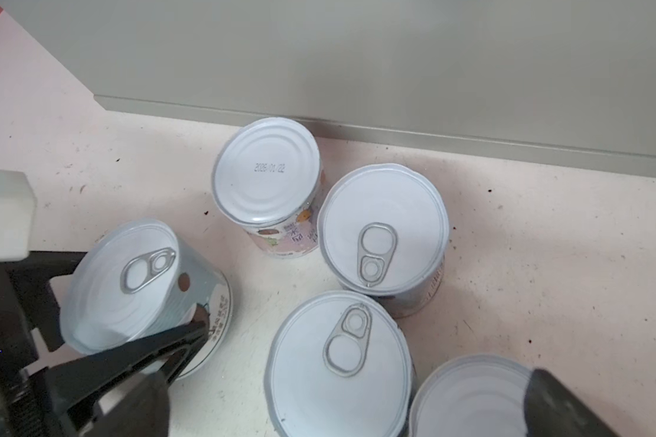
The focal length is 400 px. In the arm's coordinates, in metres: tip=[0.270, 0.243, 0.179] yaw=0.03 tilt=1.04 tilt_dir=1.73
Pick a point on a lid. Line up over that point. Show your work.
Lid: pixel (340, 378)
Spot straight below the gripper: (385, 411)
Error right in the image ≈ -0.021 m
Error up in the image ≈ 0.014 m
Image right, in the arm's axes = (cos(yaw), sin(yaw)) = (cos(0.03), sin(0.03)) = (1.000, 0.030)
Image up, in the arm's axes = (-sin(yaw), cos(yaw)) = (-0.030, 1.000)
Move = error right * image right + error up * image up = -0.021 * (1.000, 0.030) + 0.014 * (-0.030, 1.000) = (-0.021, 0.013) m
Goal = tip + move = (0.270, 0.243) + (-0.021, 0.013) = (0.249, 0.256) m
Distance to move = sqrt((-0.021)^2 + 0.013^2) = 0.025 m
Lined up before the move (within 0.02 m)? 0.025 >= 0.02, so no
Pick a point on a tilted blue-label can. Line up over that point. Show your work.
Tilted blue-label can: pixel (146, 286)
Spot straight below the gripper: (385, 411)
Error right in the image ≈ -0.127 m
Error up in the image ≈ 0.058 m
Image right, in the arm's axes = (cos(yaw), sin(yaw)) = (cos(0.03), sin(0.03)) = (1.000, 0.030)
Image up, in the arm's axes = (-sin(yaw), cos(yaw)) = (-0.030, 1.000)
Move = error right * image right + error up * image up = -0.127 * (1.000, 0.030) + 0.058 * (-0.030, 1.000) = (-0.129, 0.054) m
Goal = tip + move = (0.270, 0.243) + (-0.129, 0.054) = (0.141, 0.297) m
Distance to move = sqrt((-0.129)^2 + 0.054^2) = 0.140 m
Lined up before the move (within 0.02 m)? 0.140 >= 0.02, so no
